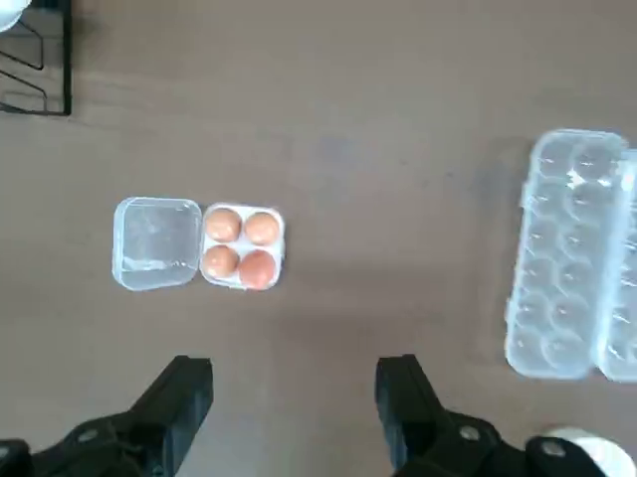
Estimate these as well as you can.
Could you estimate how far the spot at (6,229) is from the camera? A rough figure will do. Write numbers in words.
=> Fifty-two centimetres.
Determine the distance from the small four-cup tray at (203,246) to the spot at (143,421). A rough figure will do. Write numbers in words.
=> Forty centimetres.
What's the length of the vector from the spot at (127,58) to the spot at (71,110)? A rough figure will do. Write numbers in words.
=> Ten centimetres.
Does the small four-cup tray at (203,246) sit beyond the 90 centimetres mark from the camera?
=> No.
